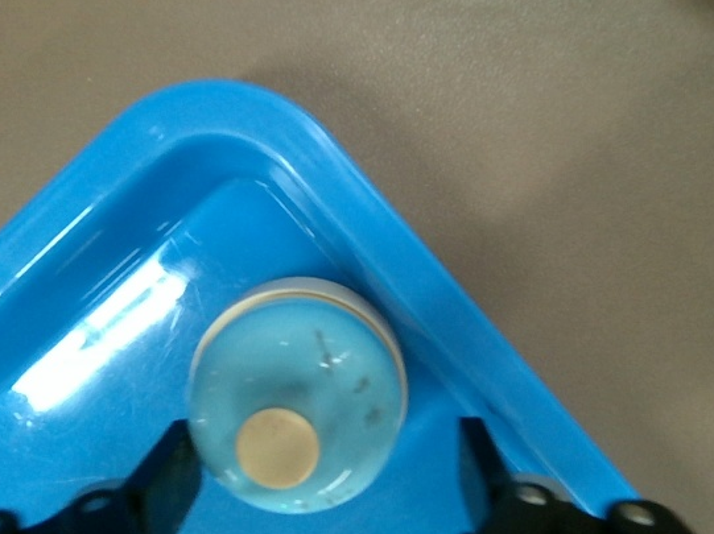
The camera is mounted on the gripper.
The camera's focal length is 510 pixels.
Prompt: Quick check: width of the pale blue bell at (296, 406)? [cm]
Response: Just about 5.7 centimeters.

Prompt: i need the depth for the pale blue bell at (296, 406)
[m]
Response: Roughly 0.121 meters from the viewpoint.

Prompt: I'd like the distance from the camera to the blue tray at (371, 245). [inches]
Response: The depth is 4.9 inches.

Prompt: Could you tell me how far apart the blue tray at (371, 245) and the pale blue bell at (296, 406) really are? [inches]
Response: 1.7 inches or so.

